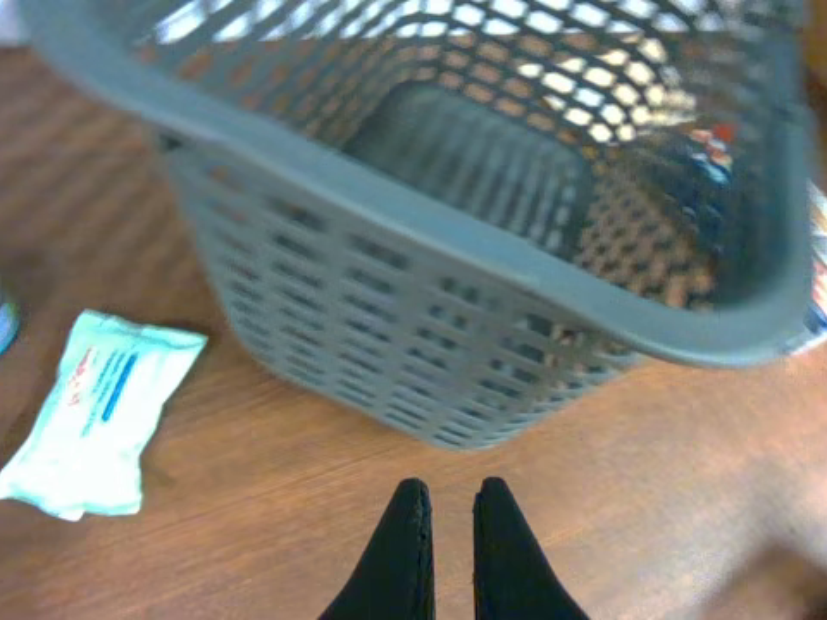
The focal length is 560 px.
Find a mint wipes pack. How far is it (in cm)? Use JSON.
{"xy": [71, 471], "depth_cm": 32.9}
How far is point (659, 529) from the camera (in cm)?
43.6
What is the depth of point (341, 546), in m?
0.370
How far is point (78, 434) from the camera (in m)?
0.337
